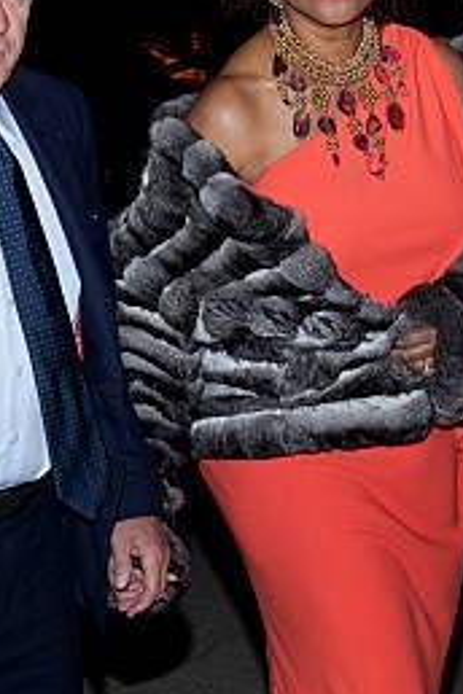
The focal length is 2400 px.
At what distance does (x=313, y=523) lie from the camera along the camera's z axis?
14.2 ft

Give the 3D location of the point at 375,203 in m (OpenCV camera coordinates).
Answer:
(0.26, -0.25, 4.30)

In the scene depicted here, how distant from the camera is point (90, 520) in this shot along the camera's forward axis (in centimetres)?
391

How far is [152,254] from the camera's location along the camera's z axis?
4.32 meters

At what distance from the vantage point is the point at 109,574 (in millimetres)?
4009

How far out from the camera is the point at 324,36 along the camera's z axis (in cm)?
438

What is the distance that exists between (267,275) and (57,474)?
65 cm

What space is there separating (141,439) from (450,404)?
609mm

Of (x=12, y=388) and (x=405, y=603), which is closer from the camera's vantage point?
(x=12, y=388)

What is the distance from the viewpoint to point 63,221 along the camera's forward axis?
12.8 ft

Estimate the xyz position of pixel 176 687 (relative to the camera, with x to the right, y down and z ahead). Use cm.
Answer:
(-16, 101, 709)

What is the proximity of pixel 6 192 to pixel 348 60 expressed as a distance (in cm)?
89

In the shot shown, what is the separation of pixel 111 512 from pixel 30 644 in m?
0.27

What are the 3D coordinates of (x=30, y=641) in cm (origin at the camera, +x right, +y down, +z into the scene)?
(-32, 47, 382)

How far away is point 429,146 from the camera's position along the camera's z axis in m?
4.36

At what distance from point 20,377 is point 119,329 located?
679 mm

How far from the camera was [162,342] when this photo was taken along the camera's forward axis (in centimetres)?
438

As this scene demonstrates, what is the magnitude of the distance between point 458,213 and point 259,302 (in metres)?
0.41

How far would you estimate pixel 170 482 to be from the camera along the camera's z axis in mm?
4403
